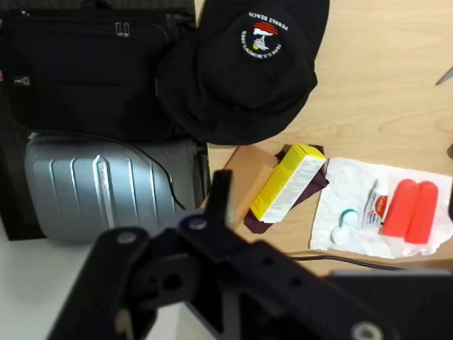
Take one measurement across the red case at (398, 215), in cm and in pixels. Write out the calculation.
Physical size ~ 10.8 cm
Endpoints: (391, 236), (412, 180)
Size in pixels = sqrt((412 - 391)**2 + (236 - 180)**2) = 60 px
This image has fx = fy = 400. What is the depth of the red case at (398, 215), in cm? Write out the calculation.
Distance = focal length * physical size / size in pixels = 400 * 10.8 / 60 = 72.0 cm
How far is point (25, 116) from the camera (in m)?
1.126
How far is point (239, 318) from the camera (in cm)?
9.9
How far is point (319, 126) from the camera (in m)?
0.632
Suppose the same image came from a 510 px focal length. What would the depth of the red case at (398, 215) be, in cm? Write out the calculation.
Distance = focal length * physical size / size in pixels = 510 * 10.8 / 60 = 91.8 cm
